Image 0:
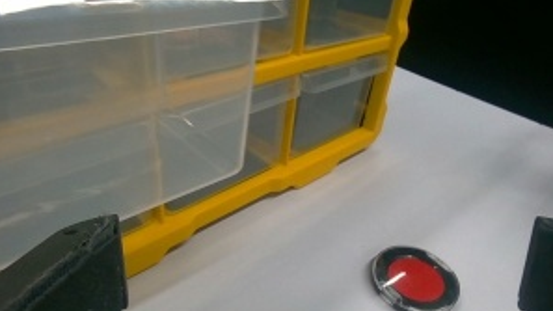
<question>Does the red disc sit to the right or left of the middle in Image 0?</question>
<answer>right</answer>
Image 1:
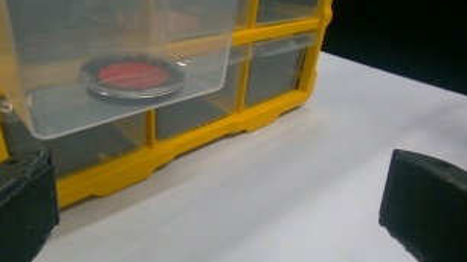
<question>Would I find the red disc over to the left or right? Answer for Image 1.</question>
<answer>left</answer>
